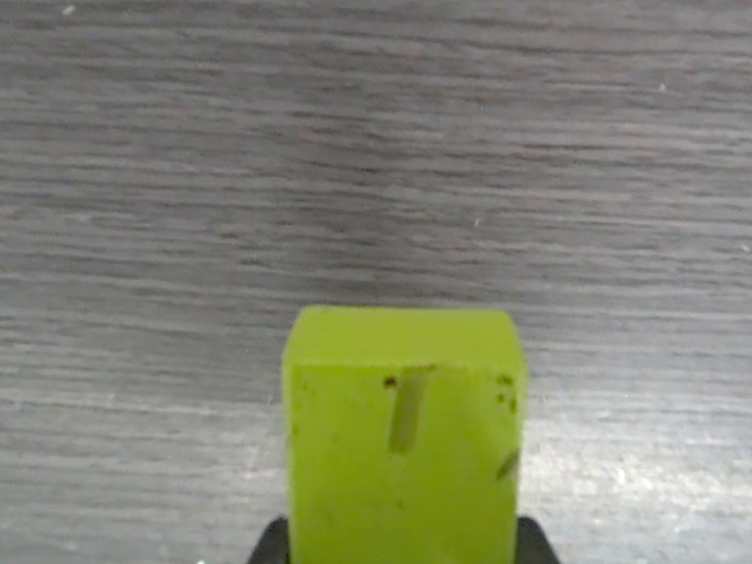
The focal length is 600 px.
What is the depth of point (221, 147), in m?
0.106
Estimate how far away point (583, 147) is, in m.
0.105
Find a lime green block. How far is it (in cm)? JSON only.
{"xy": [406, 386], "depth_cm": 6.9}
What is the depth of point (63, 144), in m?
0.107
